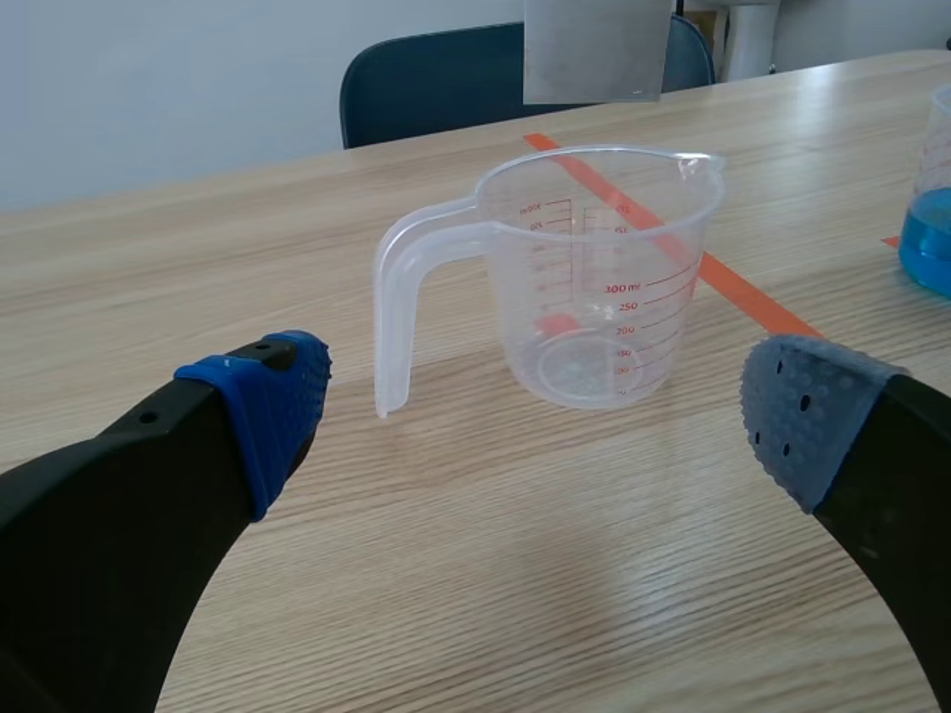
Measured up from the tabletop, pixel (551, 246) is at 8.2 centimetres.
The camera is 17.1 centimetres above the tabletop.
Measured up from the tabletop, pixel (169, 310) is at 0.0 centimetres.
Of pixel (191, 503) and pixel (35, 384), pixel (35, 384) is lower.
